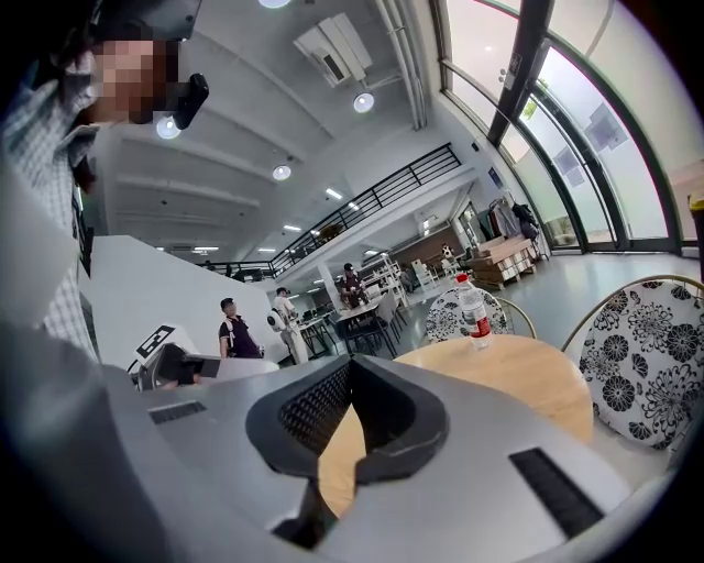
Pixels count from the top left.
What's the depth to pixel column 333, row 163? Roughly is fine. Pixel column 333, row 163 has a depth from the camera of 14 feet.
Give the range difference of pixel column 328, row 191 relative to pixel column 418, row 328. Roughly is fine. The depth of pixel column 328, row 191 exceeds that of pixel column 418, row 328 by 7 feet.
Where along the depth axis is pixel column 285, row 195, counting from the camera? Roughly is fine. Measured from the camera, pixel column 285, row 195 is 16 feet away.
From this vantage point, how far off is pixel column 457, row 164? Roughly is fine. Looking through the camera, pixel column 457, row 164 is about 11 feet away.
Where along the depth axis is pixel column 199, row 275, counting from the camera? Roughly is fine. As far as I can tell, pixel column 199, row 275 is 8 feet from the camera.
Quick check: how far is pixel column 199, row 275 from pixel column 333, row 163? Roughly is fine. A string stretched from pixel column 199, row 275 to pixel column 333, row 163 would measure 15 feet.
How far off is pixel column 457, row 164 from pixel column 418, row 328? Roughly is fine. Going straight from pixel column 418, row 328 to pixel column 457, row 164 covers 13 feet.
